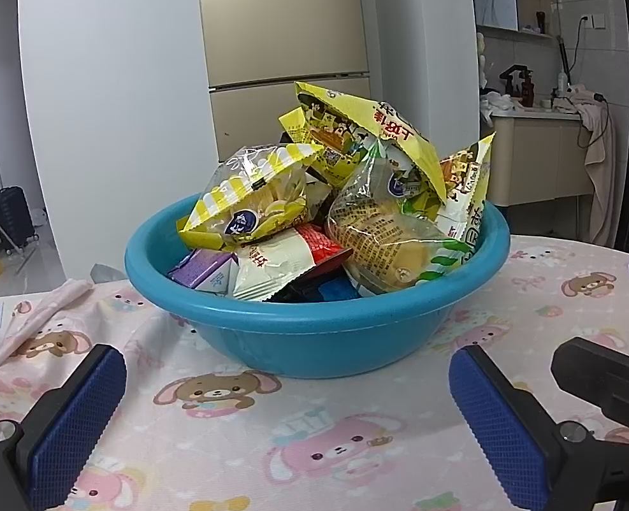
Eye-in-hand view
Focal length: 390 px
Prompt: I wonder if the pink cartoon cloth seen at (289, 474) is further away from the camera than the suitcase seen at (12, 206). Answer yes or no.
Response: No.

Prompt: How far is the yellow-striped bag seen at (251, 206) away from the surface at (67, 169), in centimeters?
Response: 170.6 cm or so.

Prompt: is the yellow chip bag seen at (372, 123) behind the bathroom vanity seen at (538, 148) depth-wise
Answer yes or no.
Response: No.

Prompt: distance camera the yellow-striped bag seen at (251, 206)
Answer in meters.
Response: 0.262 m from the camera.

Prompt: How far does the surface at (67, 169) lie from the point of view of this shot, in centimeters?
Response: Approximately 152.1 cm.

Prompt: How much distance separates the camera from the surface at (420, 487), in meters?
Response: Depth: 0.195 m.

